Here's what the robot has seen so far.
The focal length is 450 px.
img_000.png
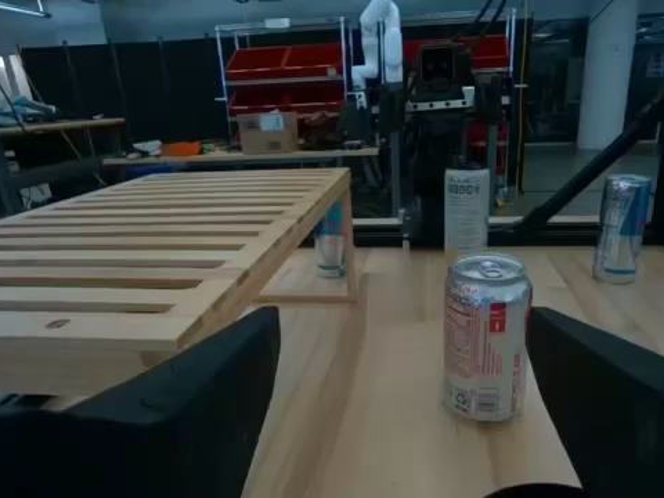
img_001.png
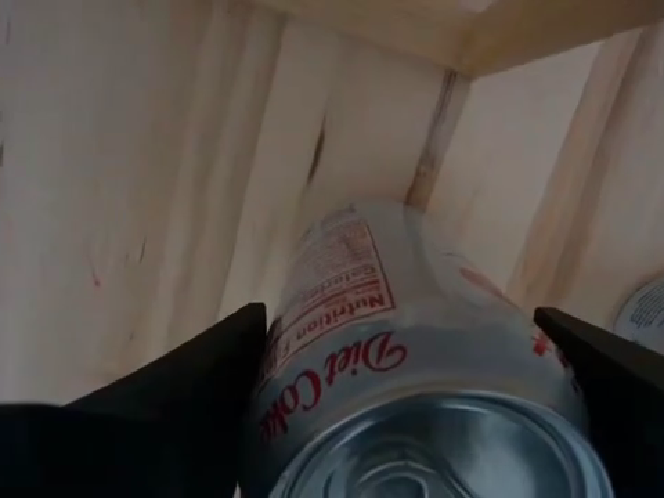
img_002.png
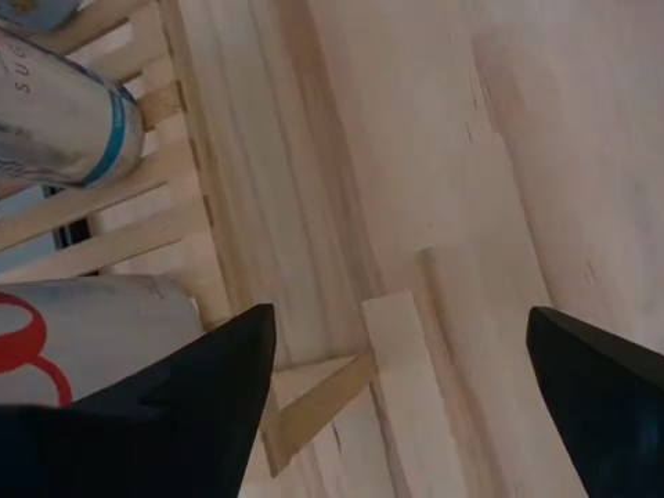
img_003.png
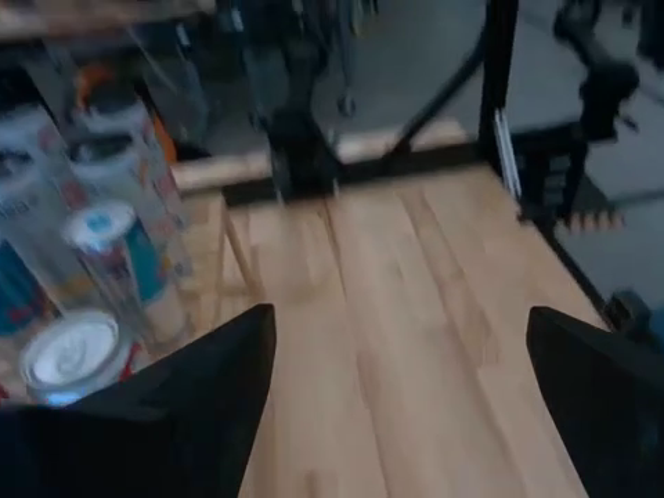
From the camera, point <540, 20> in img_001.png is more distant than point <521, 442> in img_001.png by 32 millimetres.
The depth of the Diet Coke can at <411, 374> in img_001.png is 64 millimetres.
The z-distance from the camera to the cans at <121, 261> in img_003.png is 347 millimetres.
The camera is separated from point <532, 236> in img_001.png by 178 millimetres.
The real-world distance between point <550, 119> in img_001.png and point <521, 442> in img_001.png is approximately 139 millimetres.
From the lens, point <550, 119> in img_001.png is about 167 millimetres away.
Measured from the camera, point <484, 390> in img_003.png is 526 millimetres away.
